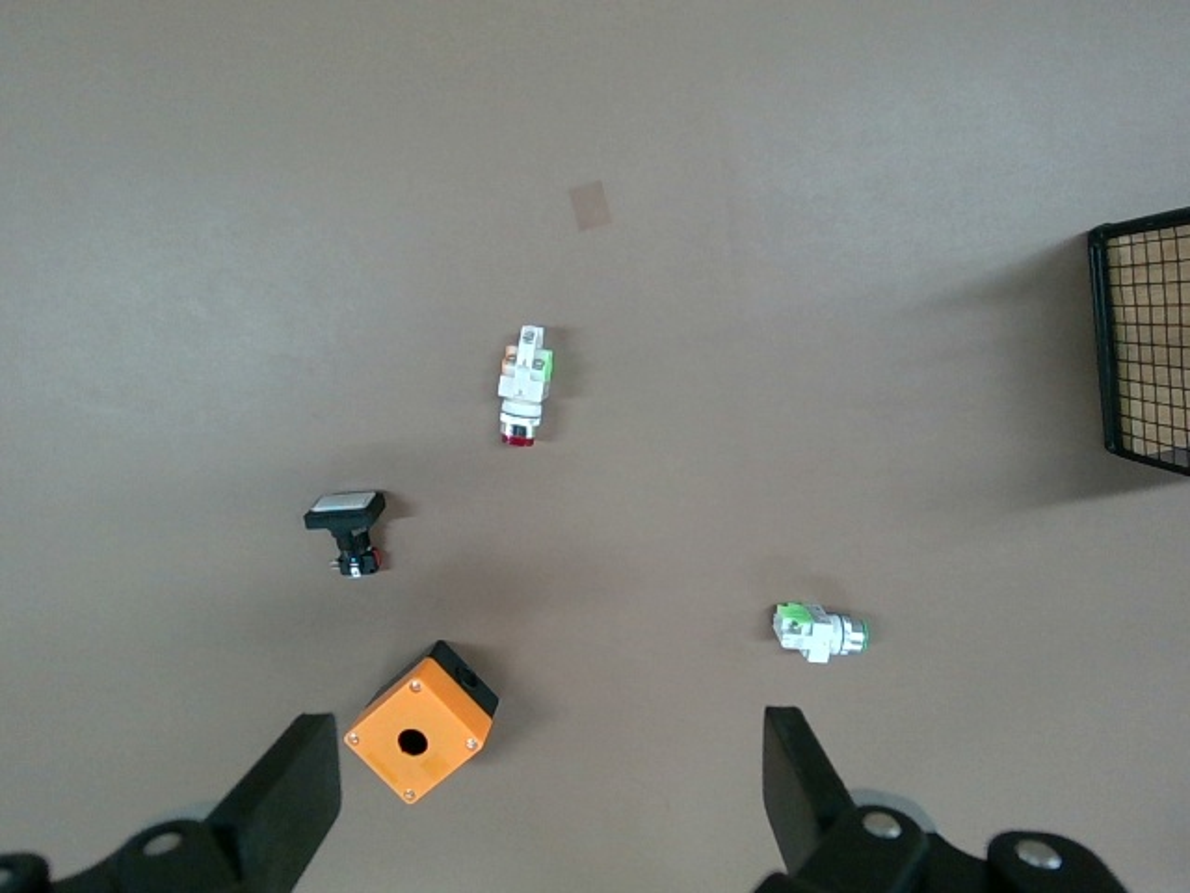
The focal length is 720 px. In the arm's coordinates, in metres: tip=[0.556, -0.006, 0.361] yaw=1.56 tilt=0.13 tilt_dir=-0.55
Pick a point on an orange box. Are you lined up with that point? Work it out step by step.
Orange box: pixel (428, 720)
Going straight down, the gripper lands at: (620, 438)
Gap right in the picture: about -0.137 m
Gap up in the picture: about -0.189 m
Picture right, in the arm's axes = (cos(yaw), sin(yaw)) = (cos(1.56), sin(1.56)) = (0.011, 1.000)
Picture up, in the arm's axes = (-sin(yaw), cos(yaw)) = (-1.000, 0.011)
Move = gap right * picture right + gap up * picture up = -0.137 * (0.011, 1.000) + (-0.189) * (-1.000, 0.011) = (0.187, -0.139) m
Goal = tip + move = (0.556, -0.006) + (0.187, -0.139) = (0.743, -0.145) m
Length of the move = sqrt(0.187^2 + (-0.139)^2) = 0.233 m
Lined up (within 0.02 m)? 0.233 >= 0.02, so no
